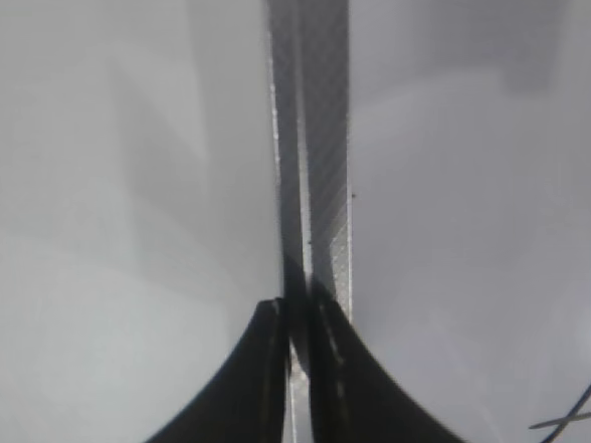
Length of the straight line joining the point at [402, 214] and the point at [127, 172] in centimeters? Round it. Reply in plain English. From the point at [402, 214] to the point at [127, 172] it is 7 cm.
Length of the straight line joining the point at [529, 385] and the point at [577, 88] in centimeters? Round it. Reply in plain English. From the point at [529, 385] to the point at [577, 88] it is 8 cm.
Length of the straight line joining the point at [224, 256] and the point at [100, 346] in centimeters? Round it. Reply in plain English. From the point at [224, 256] to the point at [100, 346] it is 5 cm.
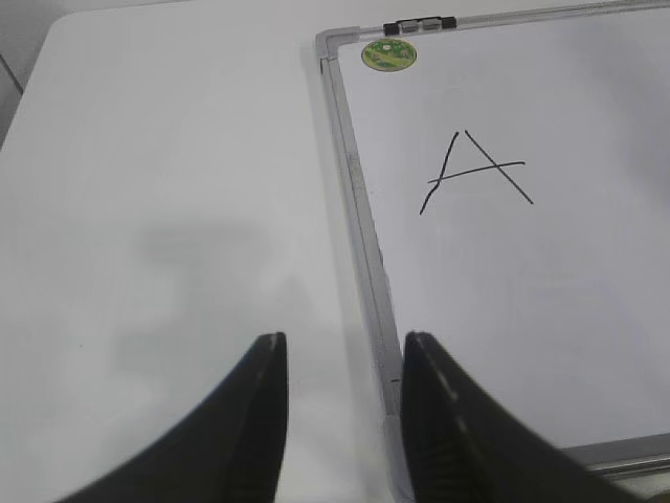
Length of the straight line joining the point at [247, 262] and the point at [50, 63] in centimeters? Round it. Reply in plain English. From the point at [247, 262] to the point at [50, 63] it is 38 cm.
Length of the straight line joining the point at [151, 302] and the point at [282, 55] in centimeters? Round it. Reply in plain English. From the point at [151, 302] to the point at [282, 55] it is 33 cm.
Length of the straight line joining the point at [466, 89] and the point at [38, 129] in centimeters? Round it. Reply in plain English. From the point at [466, 89] to the point at [38, 129] it is 43 cm.
